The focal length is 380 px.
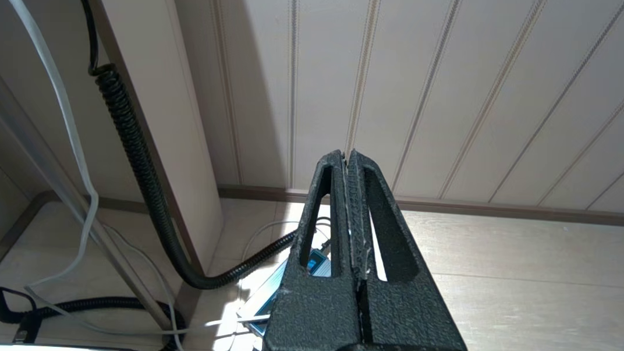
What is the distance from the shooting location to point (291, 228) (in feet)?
2.967

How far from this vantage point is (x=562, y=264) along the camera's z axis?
81.3 cm

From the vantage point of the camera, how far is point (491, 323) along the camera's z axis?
0.732m

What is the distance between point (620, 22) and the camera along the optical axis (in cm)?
52.7

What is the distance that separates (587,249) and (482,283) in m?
0.271

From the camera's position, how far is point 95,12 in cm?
34.6

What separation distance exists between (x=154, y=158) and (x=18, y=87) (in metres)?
0.380

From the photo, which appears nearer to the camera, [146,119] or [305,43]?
[146,119]

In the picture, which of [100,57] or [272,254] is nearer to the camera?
[100,57]

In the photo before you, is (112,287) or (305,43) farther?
(112,287)

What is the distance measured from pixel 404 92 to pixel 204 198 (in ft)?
1.394

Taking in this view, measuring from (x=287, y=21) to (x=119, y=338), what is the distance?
2.140ft

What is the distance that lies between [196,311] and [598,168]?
849 millimetres

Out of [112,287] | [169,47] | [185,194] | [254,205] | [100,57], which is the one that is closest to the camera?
[100,57]

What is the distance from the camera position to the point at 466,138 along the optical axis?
73.0 centimetres

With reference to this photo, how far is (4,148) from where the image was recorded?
0.789 metres

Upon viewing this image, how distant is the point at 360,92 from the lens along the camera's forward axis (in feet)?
2.232

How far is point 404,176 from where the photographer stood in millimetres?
839

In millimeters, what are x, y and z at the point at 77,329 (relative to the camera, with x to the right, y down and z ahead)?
(-453, 297, 718)

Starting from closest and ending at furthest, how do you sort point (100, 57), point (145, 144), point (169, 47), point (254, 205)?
point (100, 57) → point (145, 144) → point (169, 47) → point (254, 205)

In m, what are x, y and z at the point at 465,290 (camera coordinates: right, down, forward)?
(0.317, 0.238, 0.774)

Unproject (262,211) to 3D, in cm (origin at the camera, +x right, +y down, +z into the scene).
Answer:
(-12.1, 8.8, 92.1)

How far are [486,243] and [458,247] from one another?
0.227 feet
